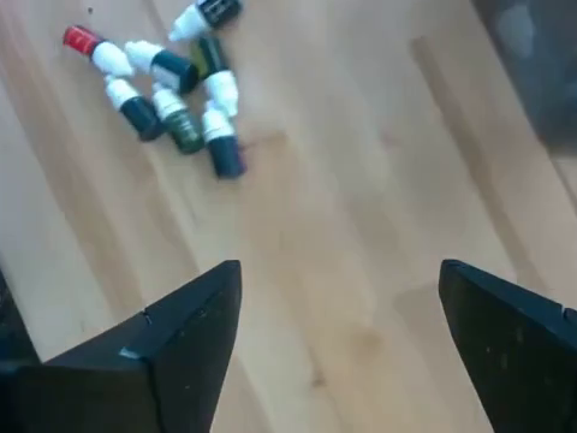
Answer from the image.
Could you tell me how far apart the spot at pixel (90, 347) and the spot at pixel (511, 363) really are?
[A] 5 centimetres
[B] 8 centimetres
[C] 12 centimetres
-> B
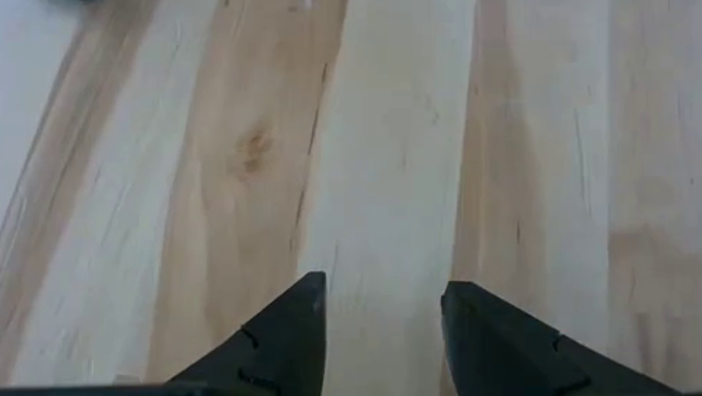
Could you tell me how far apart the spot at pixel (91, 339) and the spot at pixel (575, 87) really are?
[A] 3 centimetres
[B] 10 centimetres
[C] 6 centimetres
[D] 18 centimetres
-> D
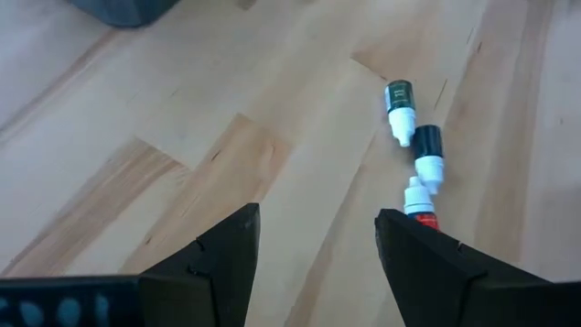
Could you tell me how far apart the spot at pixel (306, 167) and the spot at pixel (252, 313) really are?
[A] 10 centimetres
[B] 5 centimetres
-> A
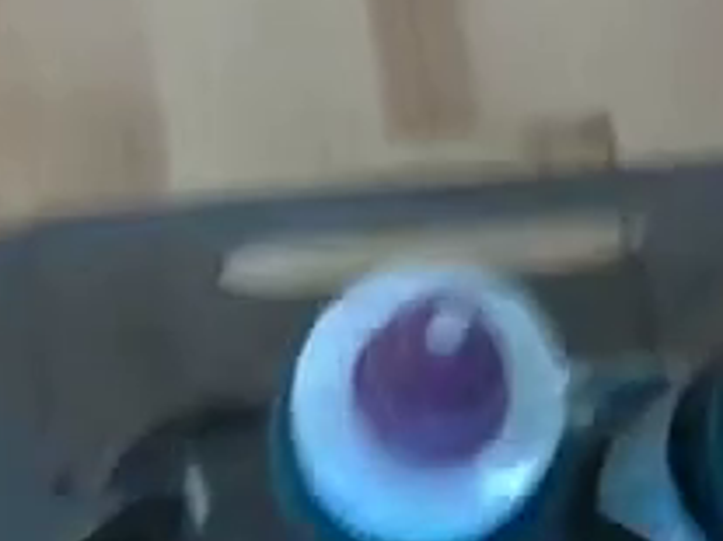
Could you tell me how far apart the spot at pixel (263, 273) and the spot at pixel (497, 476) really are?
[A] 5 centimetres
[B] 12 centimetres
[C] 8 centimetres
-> B
